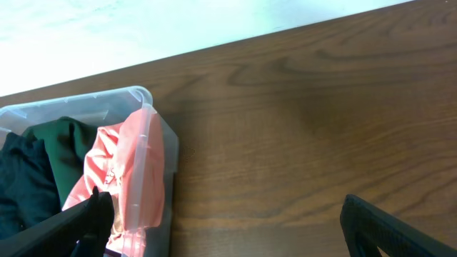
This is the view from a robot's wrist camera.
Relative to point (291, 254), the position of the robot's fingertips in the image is higher.
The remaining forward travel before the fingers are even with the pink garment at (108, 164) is 18.9 centimeters.
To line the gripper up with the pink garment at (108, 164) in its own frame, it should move 16.1 centimeters to the left and 10.3 centimeters down.
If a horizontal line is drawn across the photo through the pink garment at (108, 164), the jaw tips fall below it.
